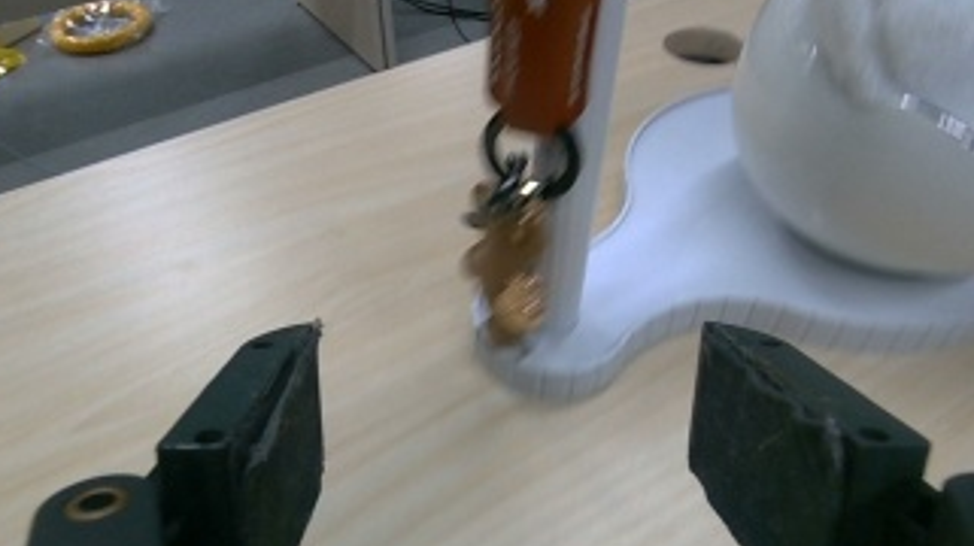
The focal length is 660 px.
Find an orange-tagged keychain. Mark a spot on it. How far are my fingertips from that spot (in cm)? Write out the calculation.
Where the fingertips would meet: pixel (511, 365), depth ≈ 11.4 cm
Orange-tagged keychain: pixel (541, 1), depth ≈ 14.9 cm
Forward = object depth - fingertip depth = 14.9 - 11.4 = 3.5 cm
Right of the fingertips ≈ 1.0 cm
Down from the fingertips ≈ -8.0 cm
Distance = sqrt(forward^2 + right^2 + down^2) = sqrt(3.5^2 + 1.0^2 + (-8.0)^2) = 8.8 cm
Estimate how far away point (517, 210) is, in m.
0.19
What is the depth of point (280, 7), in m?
2.00
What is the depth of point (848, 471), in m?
0.07
